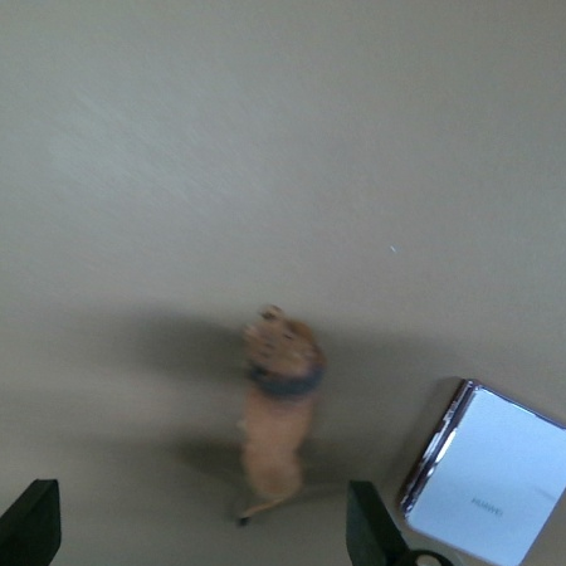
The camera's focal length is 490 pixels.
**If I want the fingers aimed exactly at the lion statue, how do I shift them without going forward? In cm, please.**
right by 2.9cm / up by 1.5cm

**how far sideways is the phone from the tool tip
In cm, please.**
right by 14.8cm

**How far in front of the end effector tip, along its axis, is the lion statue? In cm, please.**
4.1cm

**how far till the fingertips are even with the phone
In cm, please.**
9.2cm

